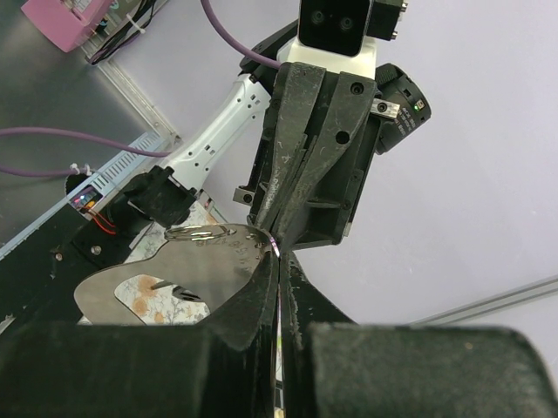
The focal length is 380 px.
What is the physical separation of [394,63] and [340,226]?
0.592 m

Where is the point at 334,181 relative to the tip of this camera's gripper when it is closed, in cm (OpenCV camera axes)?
(3.2, -3.6, 7.4)

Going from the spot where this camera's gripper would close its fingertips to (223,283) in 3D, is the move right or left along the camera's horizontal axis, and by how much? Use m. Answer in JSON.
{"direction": "left", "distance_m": 0.023}

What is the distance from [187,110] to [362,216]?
18.48 inches

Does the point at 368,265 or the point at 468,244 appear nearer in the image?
the point at 468,244

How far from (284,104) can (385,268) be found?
32.74 inches

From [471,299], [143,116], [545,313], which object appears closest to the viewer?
[143,116]

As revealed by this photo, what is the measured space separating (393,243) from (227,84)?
21.12 inches

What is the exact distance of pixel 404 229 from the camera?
2.940 feet

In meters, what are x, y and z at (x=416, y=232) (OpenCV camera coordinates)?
(0.328, 0.057, 0.896)

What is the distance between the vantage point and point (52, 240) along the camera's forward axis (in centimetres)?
51.3

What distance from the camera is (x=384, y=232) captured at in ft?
2.990

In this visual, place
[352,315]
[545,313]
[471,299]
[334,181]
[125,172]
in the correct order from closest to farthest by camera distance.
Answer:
[334,181]
[125,172]
[545,313]
[471,299]
[352,315]

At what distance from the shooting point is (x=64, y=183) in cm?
57.2

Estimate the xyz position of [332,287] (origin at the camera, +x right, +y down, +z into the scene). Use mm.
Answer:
(147, 216, 1032)

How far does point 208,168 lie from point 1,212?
0.891 feet

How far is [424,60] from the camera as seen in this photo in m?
0.702

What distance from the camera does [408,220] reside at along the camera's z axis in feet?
2.897

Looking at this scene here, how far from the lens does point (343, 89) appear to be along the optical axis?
0.211 meters

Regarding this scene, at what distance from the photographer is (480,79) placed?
701 mm

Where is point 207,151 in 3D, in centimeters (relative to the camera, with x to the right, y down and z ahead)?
(-10.5, -8.5, 55.6)

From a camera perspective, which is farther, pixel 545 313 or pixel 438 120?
pixel 545 313

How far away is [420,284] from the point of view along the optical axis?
973mm

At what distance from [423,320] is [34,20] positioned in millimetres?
1112

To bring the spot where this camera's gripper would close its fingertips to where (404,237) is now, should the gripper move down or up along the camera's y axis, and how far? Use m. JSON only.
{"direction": "down", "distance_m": 0.048}

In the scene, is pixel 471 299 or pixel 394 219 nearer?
pixel 394 219

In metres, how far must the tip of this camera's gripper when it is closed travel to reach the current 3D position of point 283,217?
0.031
